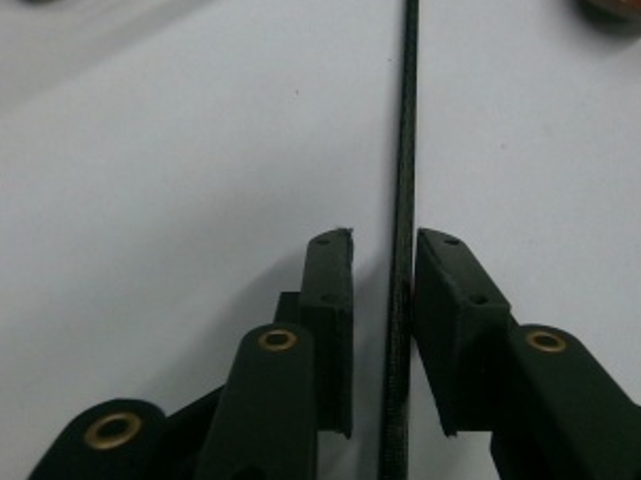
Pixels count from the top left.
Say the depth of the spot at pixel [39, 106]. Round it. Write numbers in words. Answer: fourteen centimetres
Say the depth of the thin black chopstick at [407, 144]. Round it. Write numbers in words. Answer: thirteen centimetres
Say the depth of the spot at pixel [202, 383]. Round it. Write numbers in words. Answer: eleven centimetres
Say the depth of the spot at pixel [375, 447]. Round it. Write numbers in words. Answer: ten centimetres
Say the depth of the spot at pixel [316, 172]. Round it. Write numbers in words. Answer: thirteen centimetres
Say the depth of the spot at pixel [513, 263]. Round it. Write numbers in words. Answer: twelve centimetres
